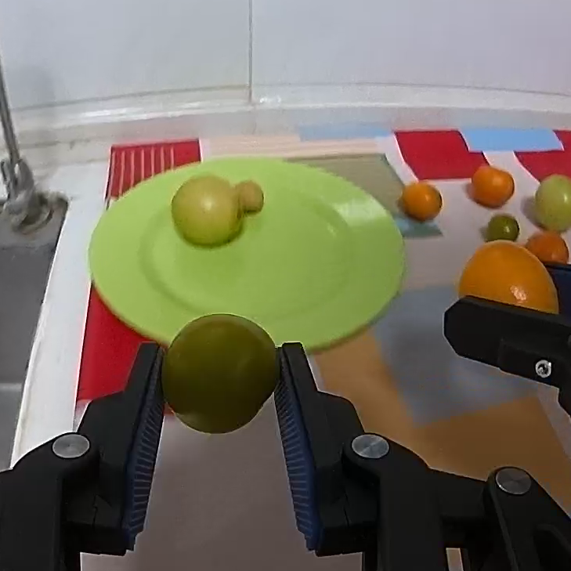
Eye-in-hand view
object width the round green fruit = 2.7 centimeters
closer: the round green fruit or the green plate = the round green fruit
